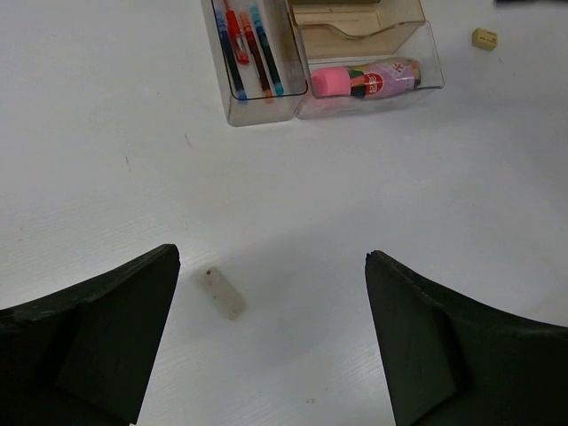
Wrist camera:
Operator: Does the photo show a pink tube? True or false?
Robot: True
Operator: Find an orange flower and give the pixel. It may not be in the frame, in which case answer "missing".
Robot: missing
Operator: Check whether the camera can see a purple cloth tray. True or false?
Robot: False
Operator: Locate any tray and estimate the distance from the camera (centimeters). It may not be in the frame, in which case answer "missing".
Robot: <259, 112>, 36 cm
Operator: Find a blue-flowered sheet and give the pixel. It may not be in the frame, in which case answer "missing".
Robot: missing
